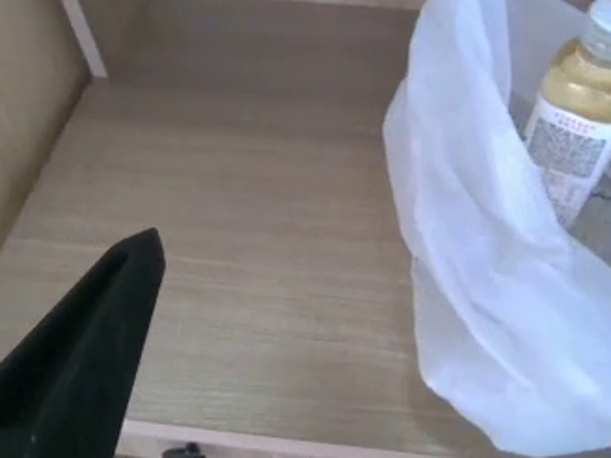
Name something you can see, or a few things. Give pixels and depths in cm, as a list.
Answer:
- bag (524, 280): 35.3 cm
- bottle (583, 94): 38.1 cm

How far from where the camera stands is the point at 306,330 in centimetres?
43.4

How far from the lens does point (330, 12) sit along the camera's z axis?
664 millimetres

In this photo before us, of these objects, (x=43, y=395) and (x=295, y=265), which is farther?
(x=295, y=265)

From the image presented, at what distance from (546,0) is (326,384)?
12.78 inches

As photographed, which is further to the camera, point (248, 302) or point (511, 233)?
point (248, 302)

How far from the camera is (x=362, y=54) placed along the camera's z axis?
623mm

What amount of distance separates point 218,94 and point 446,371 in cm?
34.9

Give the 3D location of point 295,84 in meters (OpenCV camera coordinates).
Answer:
(-0.010, -0.135, 0.597)

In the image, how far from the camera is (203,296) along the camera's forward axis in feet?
1.486

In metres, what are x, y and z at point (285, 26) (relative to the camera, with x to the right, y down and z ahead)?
(-0.020, -0.206, 0.653)

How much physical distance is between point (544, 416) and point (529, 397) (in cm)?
1.5

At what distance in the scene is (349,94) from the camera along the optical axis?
0.588 meters

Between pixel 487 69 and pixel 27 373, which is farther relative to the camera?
pixel 487 69

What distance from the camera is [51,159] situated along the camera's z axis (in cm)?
54.2

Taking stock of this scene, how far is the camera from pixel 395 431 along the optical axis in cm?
38.7

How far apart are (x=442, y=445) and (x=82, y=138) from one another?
1.292 ft

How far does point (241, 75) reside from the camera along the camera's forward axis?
606 mm
